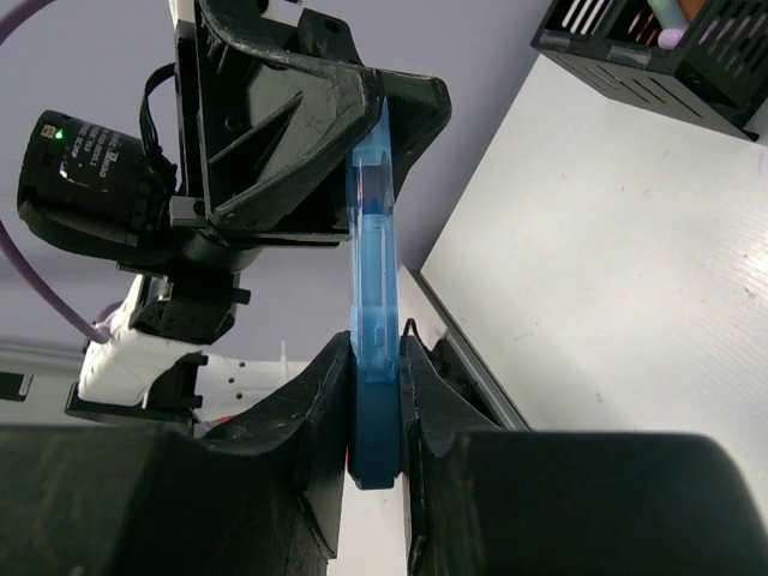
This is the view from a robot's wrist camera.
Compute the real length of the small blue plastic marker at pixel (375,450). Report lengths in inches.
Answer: It's 3.6 in long.
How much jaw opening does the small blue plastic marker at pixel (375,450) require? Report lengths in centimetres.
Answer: The small blue plastic marker at pixel (375,450): about 1.1 cm.
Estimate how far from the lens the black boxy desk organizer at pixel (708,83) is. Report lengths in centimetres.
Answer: It's 36.2 cm away.
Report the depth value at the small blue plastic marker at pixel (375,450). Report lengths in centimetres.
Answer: 11.4 cm from the camera.
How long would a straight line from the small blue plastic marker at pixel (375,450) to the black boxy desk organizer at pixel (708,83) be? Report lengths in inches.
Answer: Just about 15.8 in.
